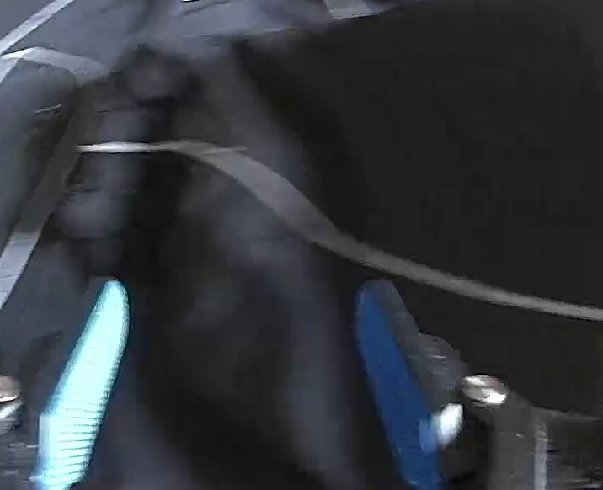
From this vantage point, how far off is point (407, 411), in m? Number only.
0.087
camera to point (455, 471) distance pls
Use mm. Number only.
71
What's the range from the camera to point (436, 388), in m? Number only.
0.083
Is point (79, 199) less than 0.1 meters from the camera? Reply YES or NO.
NO
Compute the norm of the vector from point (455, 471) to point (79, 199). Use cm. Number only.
17.9
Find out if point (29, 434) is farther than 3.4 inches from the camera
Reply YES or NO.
NO
